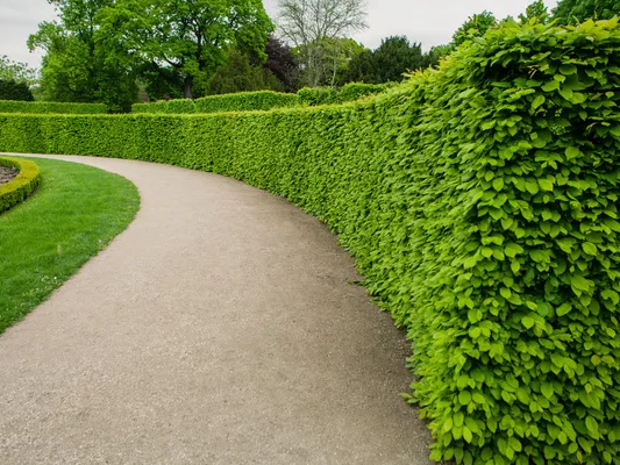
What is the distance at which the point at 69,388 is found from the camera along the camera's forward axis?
3.28 metres

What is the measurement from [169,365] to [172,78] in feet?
150

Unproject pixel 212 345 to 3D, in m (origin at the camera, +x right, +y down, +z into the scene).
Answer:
(-1.00, 1.16, 3.95)

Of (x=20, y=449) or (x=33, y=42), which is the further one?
(x=33, y=42)

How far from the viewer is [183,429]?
289 cm

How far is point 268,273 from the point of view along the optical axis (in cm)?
576

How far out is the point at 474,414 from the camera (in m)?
2.57

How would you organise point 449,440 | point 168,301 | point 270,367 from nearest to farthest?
point 449,440
point 270,367
point 168,301

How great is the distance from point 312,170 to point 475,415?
649cm

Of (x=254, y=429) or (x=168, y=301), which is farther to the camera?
(x=168, y=301)

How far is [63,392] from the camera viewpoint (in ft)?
10.6

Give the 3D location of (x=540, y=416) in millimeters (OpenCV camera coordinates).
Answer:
(1446, 1160, 2507)

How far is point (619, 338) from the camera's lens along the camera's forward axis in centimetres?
252

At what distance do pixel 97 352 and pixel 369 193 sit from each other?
385 centimetres

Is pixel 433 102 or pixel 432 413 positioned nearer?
pixel 432 413

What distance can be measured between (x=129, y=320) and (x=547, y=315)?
408cm

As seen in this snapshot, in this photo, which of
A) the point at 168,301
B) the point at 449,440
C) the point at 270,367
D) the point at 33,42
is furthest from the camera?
the point at 33,42

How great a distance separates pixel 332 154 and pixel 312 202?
1.66 m

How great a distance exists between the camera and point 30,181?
34.9 feet

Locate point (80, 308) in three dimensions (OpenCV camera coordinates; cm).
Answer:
(-280, 93, 463)

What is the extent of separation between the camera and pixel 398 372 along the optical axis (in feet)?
11.9

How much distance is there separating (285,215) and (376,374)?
564 cm

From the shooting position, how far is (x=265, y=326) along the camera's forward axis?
435cm
